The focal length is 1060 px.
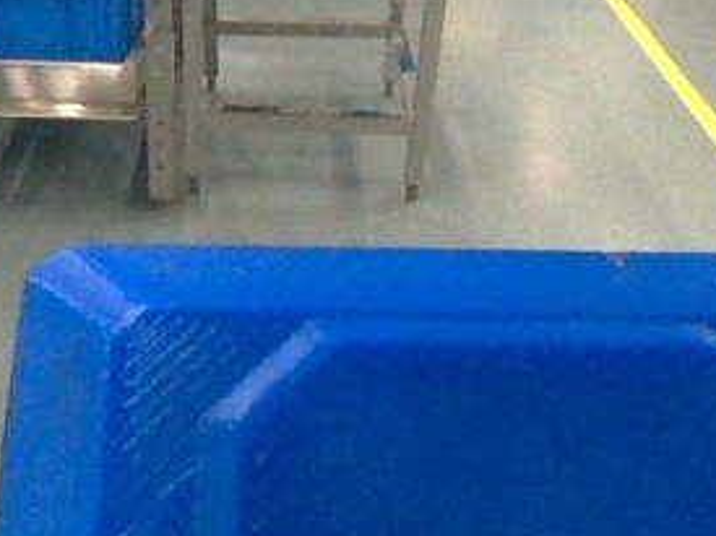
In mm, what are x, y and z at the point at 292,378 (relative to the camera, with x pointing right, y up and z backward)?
(-4, -7, -64)

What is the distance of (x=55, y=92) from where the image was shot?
1888mm

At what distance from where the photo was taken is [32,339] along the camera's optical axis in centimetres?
7.3

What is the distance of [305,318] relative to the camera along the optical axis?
0.219 feet

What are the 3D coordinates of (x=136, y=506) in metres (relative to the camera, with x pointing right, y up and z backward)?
(-0.014, -0.015, -0.065)

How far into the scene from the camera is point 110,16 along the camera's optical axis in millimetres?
1860

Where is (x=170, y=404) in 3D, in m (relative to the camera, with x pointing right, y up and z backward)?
(-0.012, -0.009, -0.067)

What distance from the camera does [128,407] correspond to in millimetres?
67

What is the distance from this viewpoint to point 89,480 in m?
0.067

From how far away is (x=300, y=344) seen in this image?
0.066 metres

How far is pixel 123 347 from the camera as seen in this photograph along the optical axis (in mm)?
69

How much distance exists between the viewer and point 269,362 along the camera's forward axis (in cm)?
6.6
